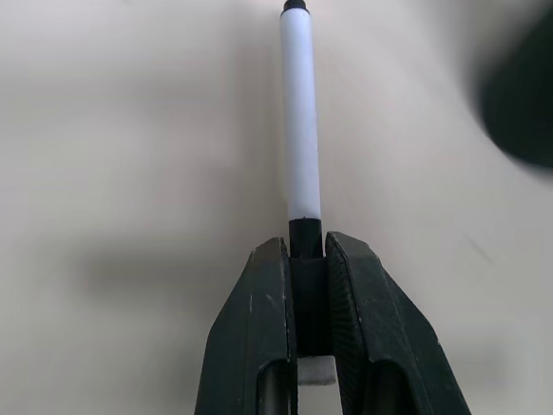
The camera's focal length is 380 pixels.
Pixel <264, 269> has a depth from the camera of 76mm.
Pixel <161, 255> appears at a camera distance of 99mm.
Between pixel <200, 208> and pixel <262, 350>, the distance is 54mm.
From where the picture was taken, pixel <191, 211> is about 104mm away.
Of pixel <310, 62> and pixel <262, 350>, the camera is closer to pixel <262, 350>.
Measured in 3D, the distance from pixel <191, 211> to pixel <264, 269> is 37mm.
